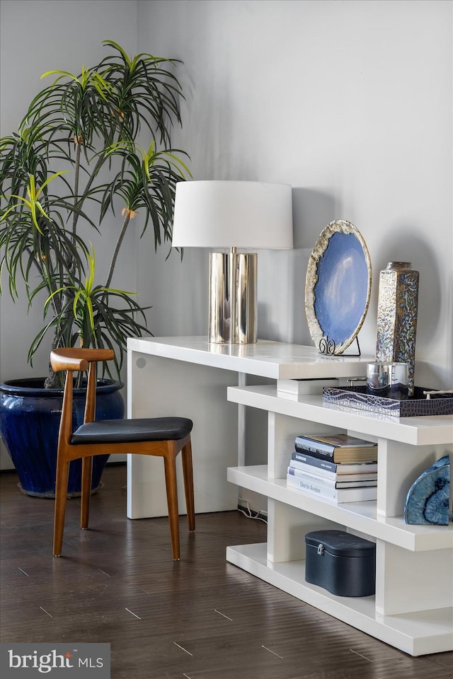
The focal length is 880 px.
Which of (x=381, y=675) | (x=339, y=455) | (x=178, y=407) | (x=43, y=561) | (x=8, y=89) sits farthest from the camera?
(x=8, y=89)

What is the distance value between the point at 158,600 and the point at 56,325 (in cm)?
181

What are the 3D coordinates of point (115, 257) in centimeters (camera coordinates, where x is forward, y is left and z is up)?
(436, 55, 41)

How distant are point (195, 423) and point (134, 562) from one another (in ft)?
2.75

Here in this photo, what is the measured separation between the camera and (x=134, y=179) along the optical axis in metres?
4.24

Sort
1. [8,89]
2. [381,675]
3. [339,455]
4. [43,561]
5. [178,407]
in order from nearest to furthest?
[381,675] < [339,455] < [43,561] < [178,407] < [8,89]

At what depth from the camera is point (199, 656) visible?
7.30 ft

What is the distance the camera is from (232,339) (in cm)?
339

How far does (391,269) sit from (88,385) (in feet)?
4.48

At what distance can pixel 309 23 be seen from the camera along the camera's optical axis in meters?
3.38

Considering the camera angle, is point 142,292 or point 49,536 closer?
point 49,536

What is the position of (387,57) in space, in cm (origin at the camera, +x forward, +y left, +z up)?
(293, -54, 94)

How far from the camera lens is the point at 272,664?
2189 mm

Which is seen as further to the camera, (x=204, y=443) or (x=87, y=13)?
(x=87, y=13)

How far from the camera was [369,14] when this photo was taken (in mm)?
3018

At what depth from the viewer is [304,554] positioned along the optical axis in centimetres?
296

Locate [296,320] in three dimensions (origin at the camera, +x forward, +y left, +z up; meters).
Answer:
(3.54, -0.28, 0.08)

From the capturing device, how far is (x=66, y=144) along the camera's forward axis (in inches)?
186

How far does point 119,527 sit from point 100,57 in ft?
8.82

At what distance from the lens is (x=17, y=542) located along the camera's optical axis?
3279 mm

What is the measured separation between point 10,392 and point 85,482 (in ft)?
2.74

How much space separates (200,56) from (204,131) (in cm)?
38

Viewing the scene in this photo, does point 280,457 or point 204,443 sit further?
point 204,443
